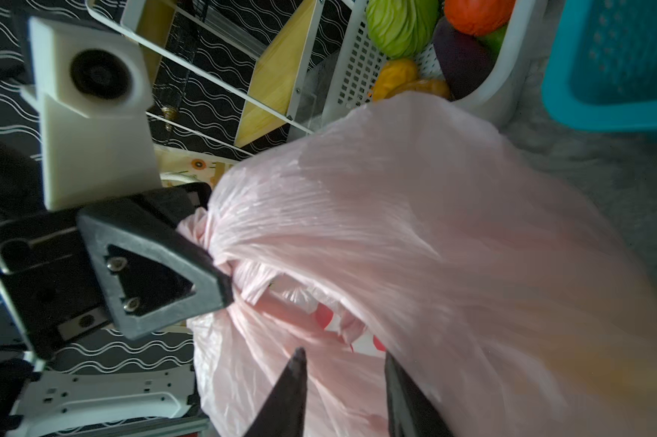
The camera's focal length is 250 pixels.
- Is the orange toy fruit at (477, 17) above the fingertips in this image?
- Yes.
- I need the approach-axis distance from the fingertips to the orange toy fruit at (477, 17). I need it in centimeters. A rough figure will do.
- About 26 cm along the axis.
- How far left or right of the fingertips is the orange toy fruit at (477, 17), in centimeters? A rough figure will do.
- Should be 14 cm right.
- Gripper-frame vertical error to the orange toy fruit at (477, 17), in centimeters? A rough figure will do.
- Shift 14 cm up.
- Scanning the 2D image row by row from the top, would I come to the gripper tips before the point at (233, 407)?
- Yes.
